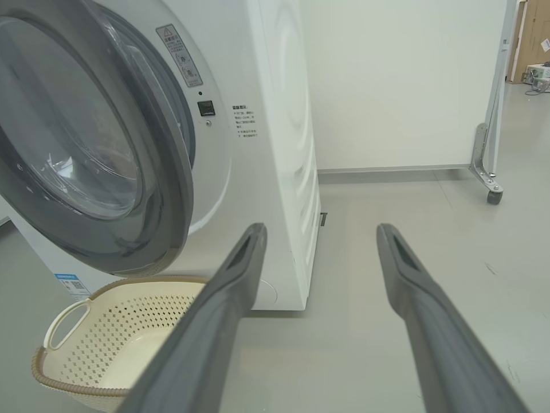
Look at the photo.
Question: Measure the surface at (197, 203) to the surface at (536, 221), straight line.
A. 293 centimetres
B. 198 centimetres
C. 134 centimetres
D. 91 centimetres
Answer: D. 91 centimetres

Question: Tell me how far into the scene the surface at (197, 203) sits, measured from the camera.
A. 51 centimetres
B. 35 centimetres
C. 103 centimetres
D. 72 centimetres
Answer: A. 51 centimetres

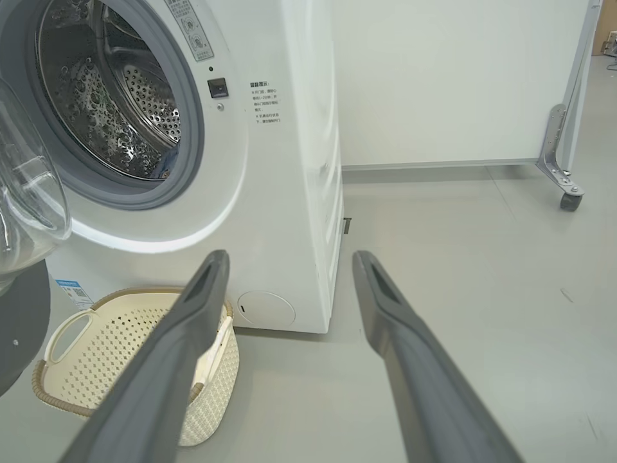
Question: Measure the surface at (547, 300) to the surface at (445, 72), straight line.
A. 149 centimetres
B. 38 centimetres
C. 95 centimetres
D. 60 centimetres
Answer: D. 60 centimetres

Question: Tell me how far into the scene the surface at (81, 49) sits, measured from the camera.
A. 14 centimetres
B. 55 centimetres
C. 34 centimetres
D. 22 centimetres
Answer: B. 55 centimetres

